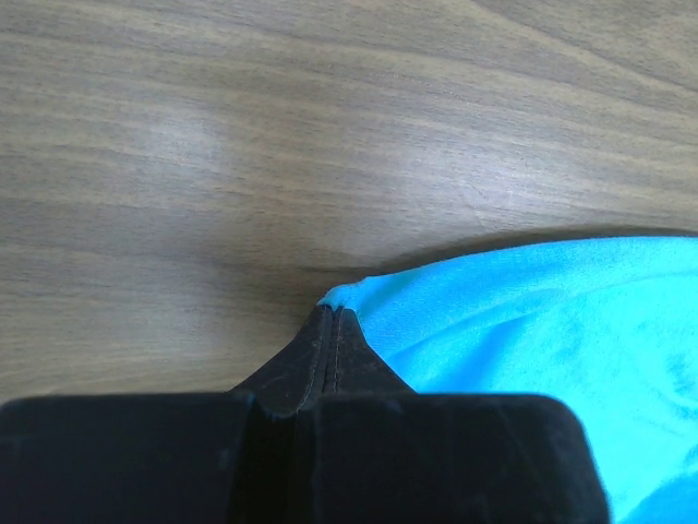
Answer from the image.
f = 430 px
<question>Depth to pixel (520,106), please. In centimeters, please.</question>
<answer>16.0 cm</answer>
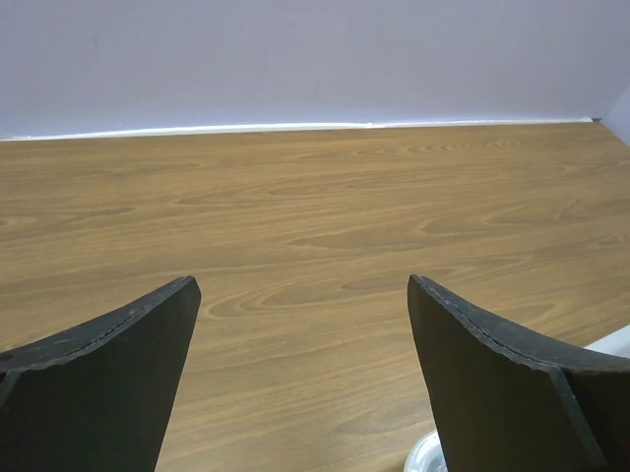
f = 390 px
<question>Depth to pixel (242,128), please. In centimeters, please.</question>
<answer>62.0 cm</answer>
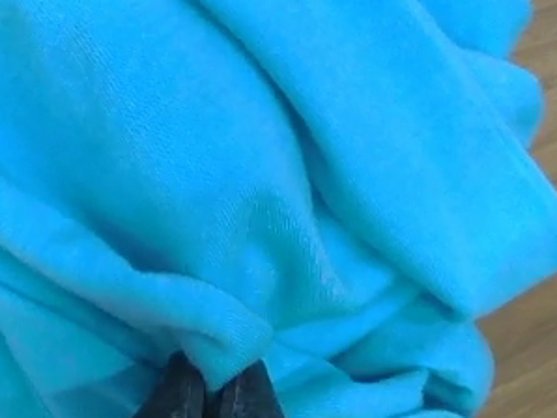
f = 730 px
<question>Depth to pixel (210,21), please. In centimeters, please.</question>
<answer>13.0 cm</answer>
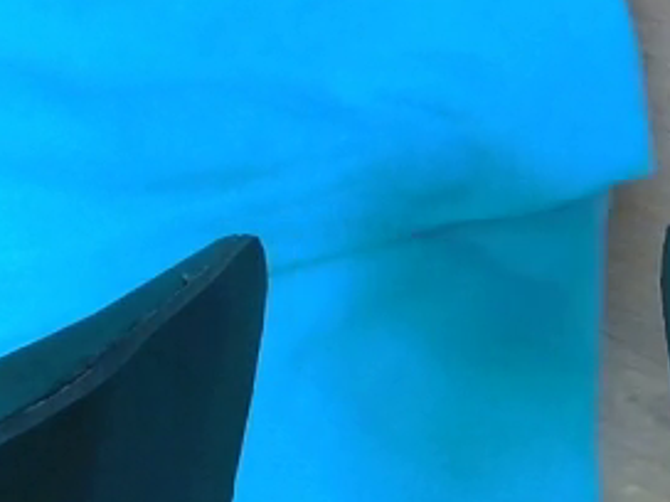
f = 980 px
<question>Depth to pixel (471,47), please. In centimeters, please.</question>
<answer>17.8 cm</answer>
